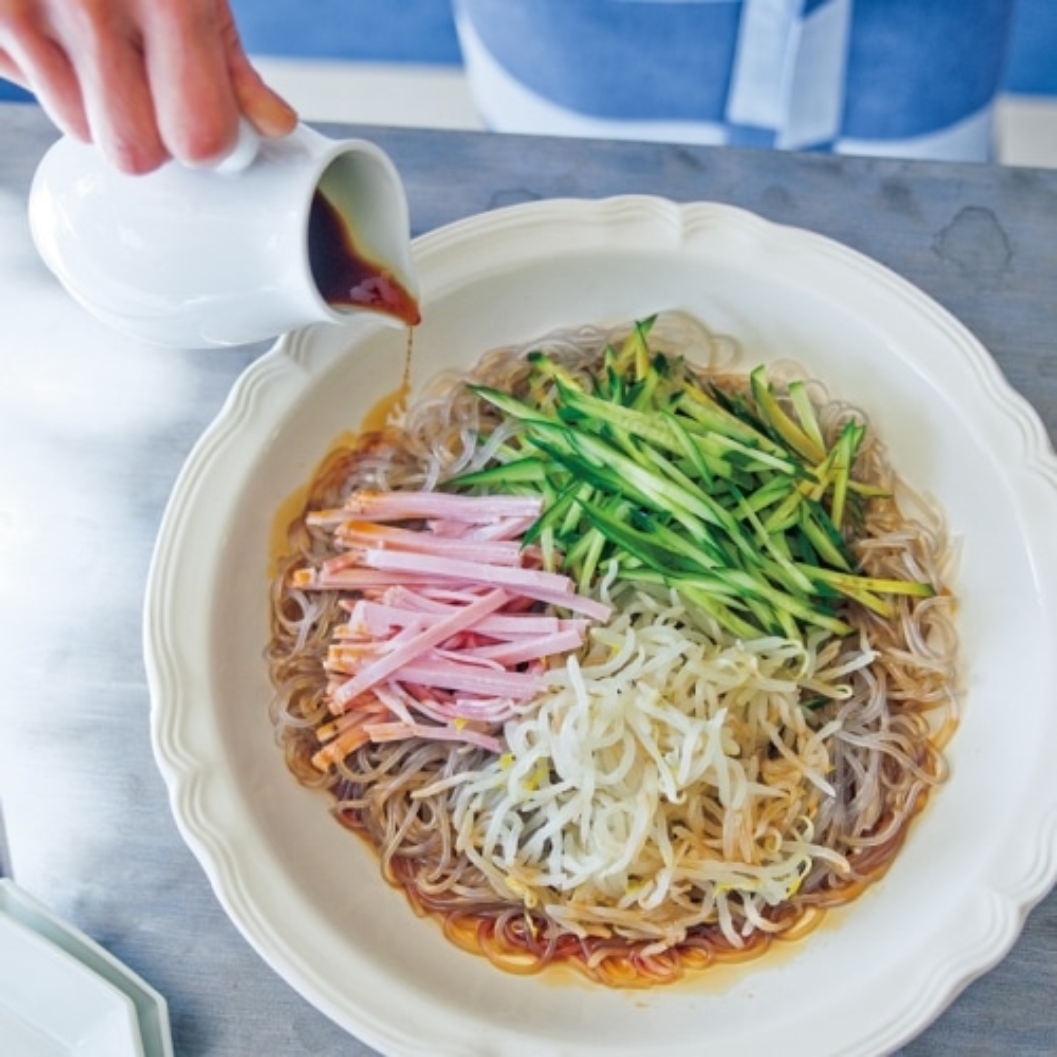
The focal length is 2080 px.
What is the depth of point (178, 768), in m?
0.613
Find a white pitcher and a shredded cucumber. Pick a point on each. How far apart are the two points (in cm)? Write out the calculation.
White pitcher: pixel (229, 239), depth ≈ 56.9 cm
Shredded cucumber: pixel (692, 489), depth ≈ 65.0 cm
Difference in the image plane ≈ 14.9 cm
Depth difference = 65.0 - 56.9 = 8.1 cm
Straight-line distance = √(difference in the image plane² + depth difference²) = √(14.9² + 8.1²) = 17.0 cm
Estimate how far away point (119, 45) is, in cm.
52.0
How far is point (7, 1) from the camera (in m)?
0.514
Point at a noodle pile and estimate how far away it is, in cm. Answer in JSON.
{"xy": [637, 734], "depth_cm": 63.6}
